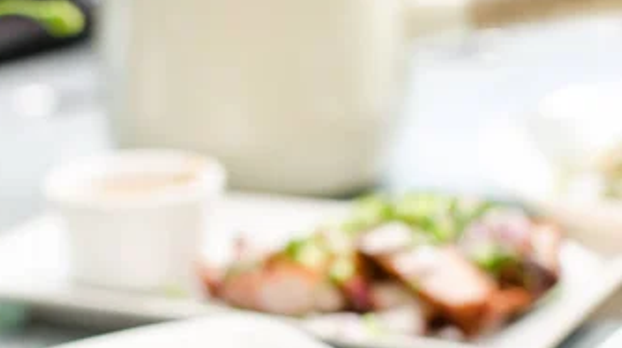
(1) distance camera the small white sauce cup located at (135,216)
a: 1.891 m b: 0.886 m
Solution: b
(2) Could you tell me whether the small white sauce cup located at (135,216) would fit into a gap 0.11 m wide?
a: Yes b: No
Solution: a
